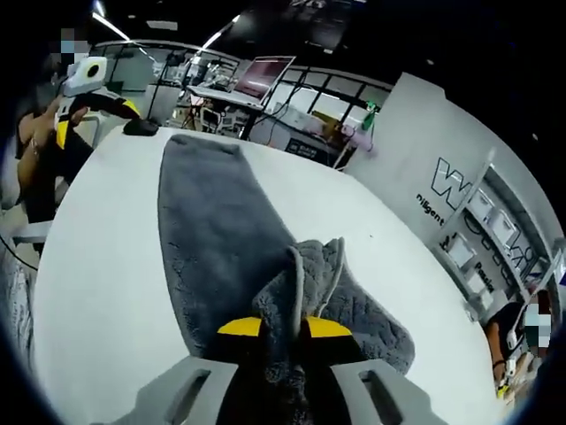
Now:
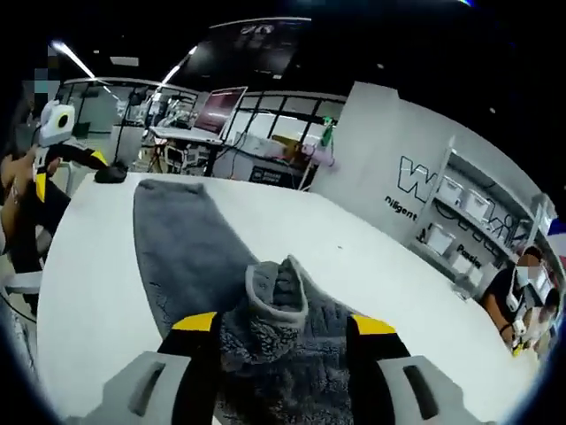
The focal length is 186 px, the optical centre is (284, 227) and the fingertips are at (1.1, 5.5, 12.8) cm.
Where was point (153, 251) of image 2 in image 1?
[177, 207]
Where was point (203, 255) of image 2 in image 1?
[232, 218]
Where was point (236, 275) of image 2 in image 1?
[267, 249]
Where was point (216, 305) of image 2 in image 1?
[240, 277]
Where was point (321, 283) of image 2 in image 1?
[354, 271]
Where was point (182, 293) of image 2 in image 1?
[202, 257]
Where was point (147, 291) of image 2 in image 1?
[163, 251]
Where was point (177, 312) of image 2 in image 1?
[193, 280]
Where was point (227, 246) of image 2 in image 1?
[259, 213]
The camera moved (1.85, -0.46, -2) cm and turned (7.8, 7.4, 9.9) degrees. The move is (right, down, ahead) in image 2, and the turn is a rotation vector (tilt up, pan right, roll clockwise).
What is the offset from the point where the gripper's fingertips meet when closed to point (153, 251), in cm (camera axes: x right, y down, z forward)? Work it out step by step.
Match in image 1: (177, 207)
Lens distortion: too large to triangulate
Depth by eye ≈ 18.4 cm
Right of the camera ≈ -15.9 cm
Down from the camera ≈ 3.0 cm
From the fingertips = (right, down, depth) − fingertips = (-15.9, 3.0, 18.4) − (1.1, 5.5, 12.8) = (-17.0, -2.5, 5.6) cm
Between the fingers? no
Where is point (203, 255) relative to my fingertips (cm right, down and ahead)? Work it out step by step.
Match in image 1: (232, 218)
Lens distortion: small
With the camera's turn undone = (232, 218) rotated by (-7.8, -7.4, -9.9) degrees = (206, 255)
Shift in x = 206 − 203 = 3 px, too small to triangulate
Depth by eye ≈ 22.2 cm
Right of the camera ≈ -10.4 cm
Down from the camera ≈ 3.6 cm
From the fingertips = (right, down, depth) − fingertips = (-10.4, 3.6, 22.2) − (1.1, 5.5, 12.8) = (-11.5, -1.9, 9.4) cm
Between the fingers? no
